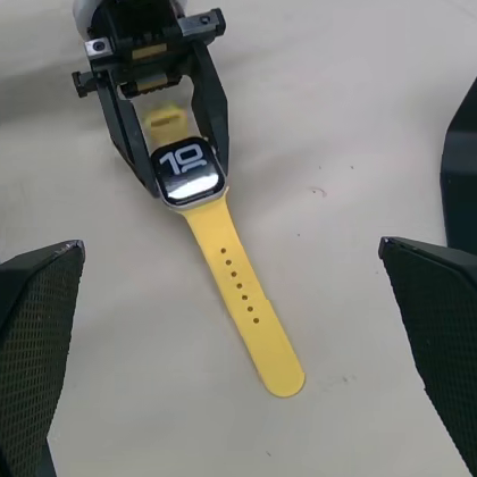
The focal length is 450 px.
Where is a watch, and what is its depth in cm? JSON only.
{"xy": [191, 177], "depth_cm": 23.4}
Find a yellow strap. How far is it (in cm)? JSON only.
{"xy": [276, 362], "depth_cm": 21.9}
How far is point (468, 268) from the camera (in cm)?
7.4
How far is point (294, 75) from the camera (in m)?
0.34
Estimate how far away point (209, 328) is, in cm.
23.5
